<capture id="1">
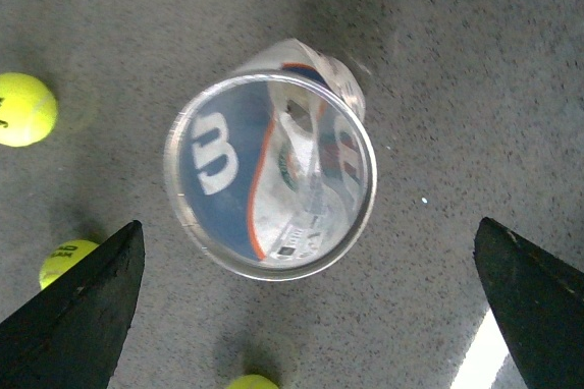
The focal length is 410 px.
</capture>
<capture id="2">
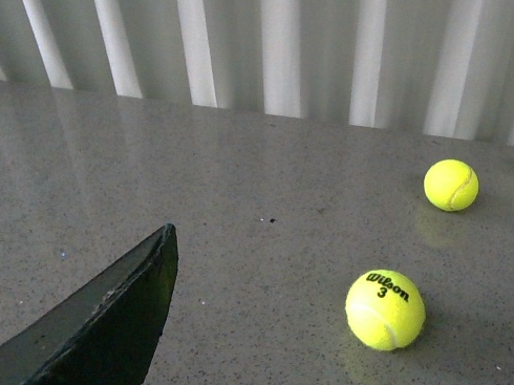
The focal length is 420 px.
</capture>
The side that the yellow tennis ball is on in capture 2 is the right.
